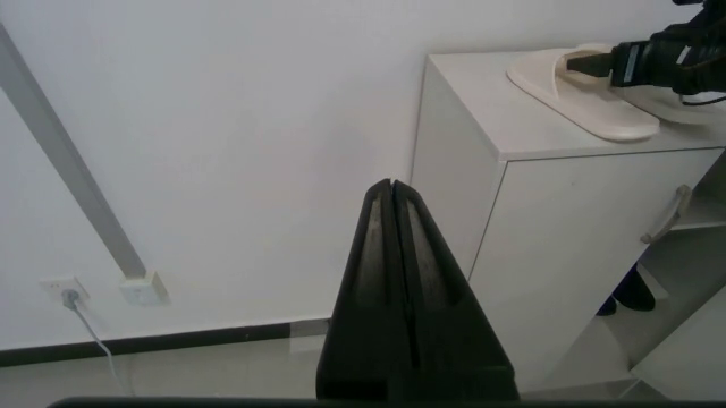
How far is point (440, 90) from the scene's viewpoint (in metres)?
0.421

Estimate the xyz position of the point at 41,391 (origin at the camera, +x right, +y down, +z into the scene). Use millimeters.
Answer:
(-653, 377, 748)

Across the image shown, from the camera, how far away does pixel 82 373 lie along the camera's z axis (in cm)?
77.1

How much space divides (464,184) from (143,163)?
44.4cm

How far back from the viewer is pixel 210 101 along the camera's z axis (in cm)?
48.2

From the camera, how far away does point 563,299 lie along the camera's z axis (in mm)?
467

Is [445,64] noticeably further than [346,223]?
No

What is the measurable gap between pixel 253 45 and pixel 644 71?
1.335 feet

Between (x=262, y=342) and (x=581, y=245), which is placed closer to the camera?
(x=581, y=245)

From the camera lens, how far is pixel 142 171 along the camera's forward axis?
531 mm

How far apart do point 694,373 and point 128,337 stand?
106.0 centimetres

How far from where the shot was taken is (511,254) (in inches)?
14.78

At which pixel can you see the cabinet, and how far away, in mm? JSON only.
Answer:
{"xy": [568, 237], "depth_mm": 376}

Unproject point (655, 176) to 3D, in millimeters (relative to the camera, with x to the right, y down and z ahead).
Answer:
(275, -30, 337)

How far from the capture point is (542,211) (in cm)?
34.0

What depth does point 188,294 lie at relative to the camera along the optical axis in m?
0.709

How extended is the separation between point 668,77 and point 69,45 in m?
0.606
